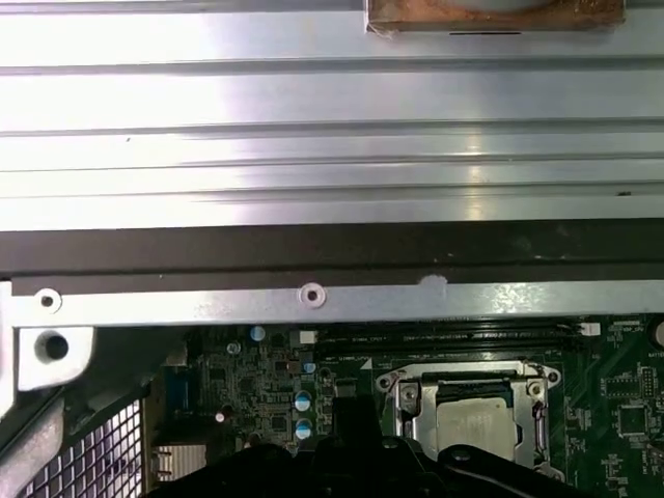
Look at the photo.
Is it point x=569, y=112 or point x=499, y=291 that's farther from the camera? Point x=569, y=112.
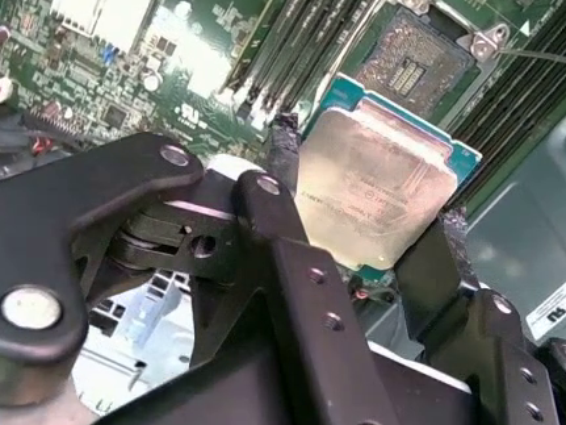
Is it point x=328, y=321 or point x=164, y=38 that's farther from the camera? Point x=164, y=38.
